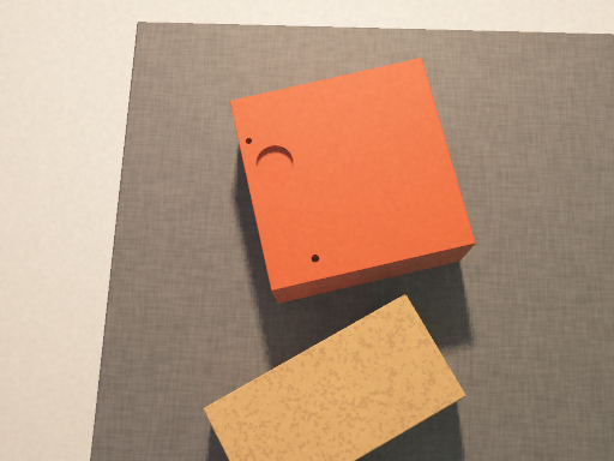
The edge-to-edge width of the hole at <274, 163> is 31 mm.
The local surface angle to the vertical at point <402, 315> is 90°.
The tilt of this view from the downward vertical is 14°.
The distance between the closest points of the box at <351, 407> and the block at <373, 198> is 23 mm.
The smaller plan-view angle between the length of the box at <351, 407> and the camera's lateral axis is 29°.
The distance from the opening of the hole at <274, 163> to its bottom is 5 mm.
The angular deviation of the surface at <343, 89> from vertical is 90°.
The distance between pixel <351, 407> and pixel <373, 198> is 168 mm.
